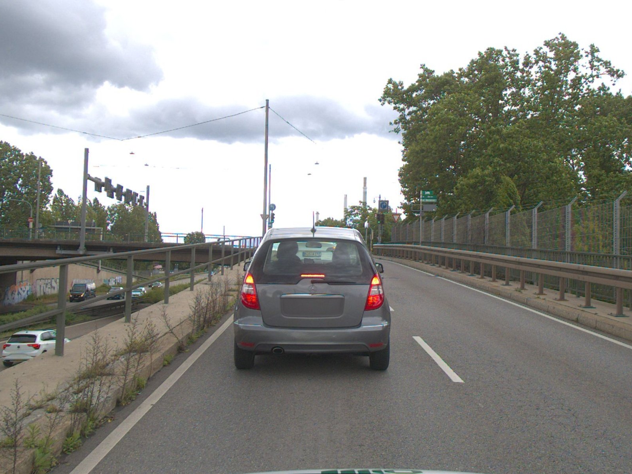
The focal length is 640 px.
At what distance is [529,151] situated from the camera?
109 feet

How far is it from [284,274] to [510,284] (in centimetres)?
1210

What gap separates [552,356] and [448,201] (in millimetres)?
33577

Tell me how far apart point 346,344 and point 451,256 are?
18768 mm

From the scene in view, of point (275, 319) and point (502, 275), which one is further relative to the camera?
point (502, 275)

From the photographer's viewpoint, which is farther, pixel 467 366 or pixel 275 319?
pixel 467 366

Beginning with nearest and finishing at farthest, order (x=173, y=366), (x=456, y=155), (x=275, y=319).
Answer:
(x=275, y=319), (x=173, y=366), (x=456, y=155)

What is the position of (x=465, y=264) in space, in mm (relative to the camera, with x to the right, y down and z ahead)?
(5483, 973, 23230)

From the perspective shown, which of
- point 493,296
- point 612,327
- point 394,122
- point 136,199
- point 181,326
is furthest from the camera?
point 136,199

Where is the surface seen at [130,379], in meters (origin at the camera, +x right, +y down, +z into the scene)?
(-1.66, 1.21, 5.78)

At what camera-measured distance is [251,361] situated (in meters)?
7.01

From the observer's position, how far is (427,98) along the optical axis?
40663 mm

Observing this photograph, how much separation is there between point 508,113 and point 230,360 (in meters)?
41.0

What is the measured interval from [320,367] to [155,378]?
1708 mm

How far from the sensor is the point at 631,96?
5806 centimetres

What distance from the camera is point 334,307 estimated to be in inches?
268

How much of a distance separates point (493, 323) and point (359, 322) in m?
5.18

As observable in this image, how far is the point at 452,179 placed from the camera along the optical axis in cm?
3816

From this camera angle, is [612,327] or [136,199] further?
[136,199]

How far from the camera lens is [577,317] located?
1160 centimetres

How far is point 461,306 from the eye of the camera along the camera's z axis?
13549 mm

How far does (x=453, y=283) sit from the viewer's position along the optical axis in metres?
19.7

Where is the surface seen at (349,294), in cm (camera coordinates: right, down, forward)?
(36, 59, 679)
